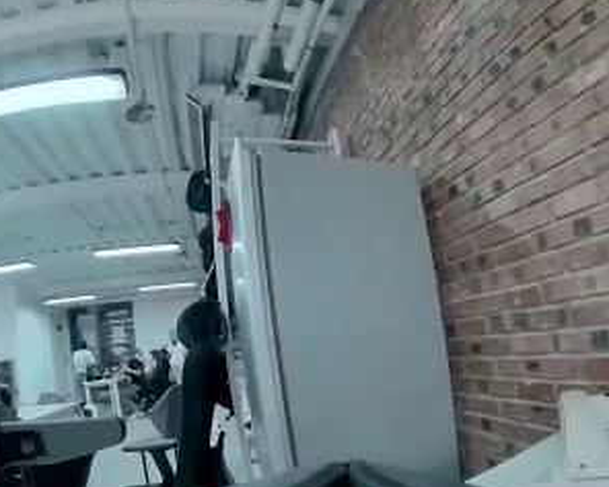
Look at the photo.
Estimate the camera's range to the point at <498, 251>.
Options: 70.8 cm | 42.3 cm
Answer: 70.8 cm
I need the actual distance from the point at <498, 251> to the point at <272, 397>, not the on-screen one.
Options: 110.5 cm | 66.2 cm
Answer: 66.2 cm
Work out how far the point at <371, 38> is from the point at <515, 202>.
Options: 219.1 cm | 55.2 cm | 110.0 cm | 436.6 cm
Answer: 110.0 cm
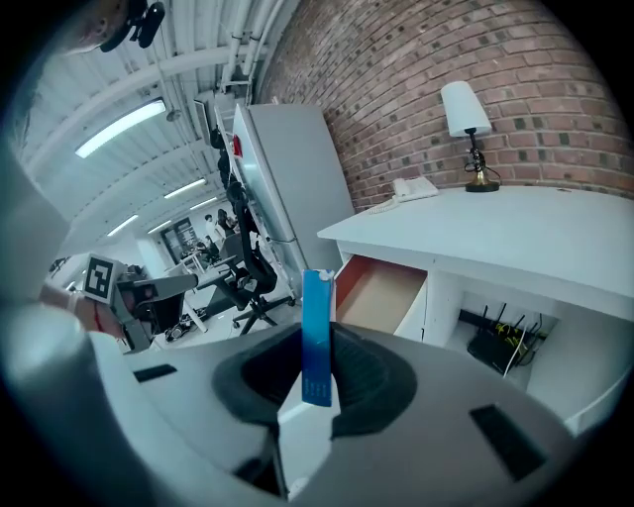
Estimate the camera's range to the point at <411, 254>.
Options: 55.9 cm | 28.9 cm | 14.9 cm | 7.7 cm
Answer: 28.9 cm
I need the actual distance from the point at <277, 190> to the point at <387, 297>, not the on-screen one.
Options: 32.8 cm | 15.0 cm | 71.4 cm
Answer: 71.4 cm
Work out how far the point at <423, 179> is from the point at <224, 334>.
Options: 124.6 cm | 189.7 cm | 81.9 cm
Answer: 189.7 cm
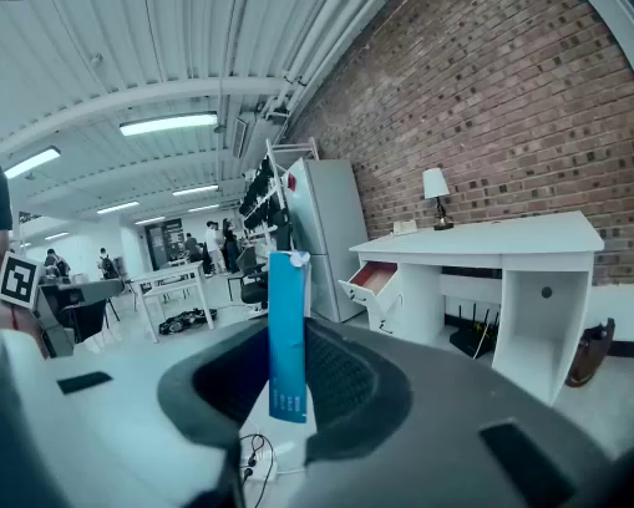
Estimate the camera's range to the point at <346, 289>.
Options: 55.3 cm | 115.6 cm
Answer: 115.6 cm
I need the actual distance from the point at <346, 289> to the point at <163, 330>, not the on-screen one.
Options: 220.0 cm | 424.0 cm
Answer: 220.0 cm
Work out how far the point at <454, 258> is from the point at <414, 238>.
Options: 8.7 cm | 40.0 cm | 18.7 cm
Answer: 40.0 cm
